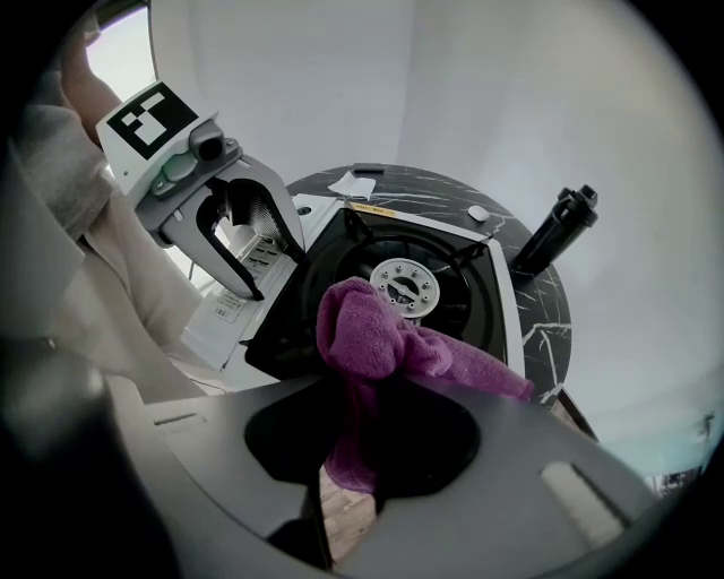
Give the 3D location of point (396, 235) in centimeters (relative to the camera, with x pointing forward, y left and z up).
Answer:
(18.6, -3.7, 5.7)

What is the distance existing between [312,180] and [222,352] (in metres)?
0.515

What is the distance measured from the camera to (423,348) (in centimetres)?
9.6

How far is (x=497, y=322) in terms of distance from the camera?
0.140m

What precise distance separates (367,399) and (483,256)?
208mm

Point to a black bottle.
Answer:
(554, 232)

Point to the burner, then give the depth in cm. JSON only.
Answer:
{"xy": [404, 284], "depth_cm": 17.1}

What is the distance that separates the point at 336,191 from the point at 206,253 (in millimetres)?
389

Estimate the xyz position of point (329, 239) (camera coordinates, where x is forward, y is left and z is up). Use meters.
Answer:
(0.192, 0.039, 0.054)

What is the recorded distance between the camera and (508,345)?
0.127m

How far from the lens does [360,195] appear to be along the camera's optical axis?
40.6 cm

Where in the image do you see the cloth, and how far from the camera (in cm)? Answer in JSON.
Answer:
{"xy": [364, 329], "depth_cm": 9.4}

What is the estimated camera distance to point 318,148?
23.86 inches

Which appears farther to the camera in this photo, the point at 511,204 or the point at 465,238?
the point at 511,204

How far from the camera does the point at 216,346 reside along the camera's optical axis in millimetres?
117

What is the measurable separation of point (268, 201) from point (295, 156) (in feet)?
2.164

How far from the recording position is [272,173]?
133mm

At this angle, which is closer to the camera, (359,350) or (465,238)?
(359,350)

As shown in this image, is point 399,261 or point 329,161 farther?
point 329,161

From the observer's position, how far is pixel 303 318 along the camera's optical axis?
13.7 centimetres
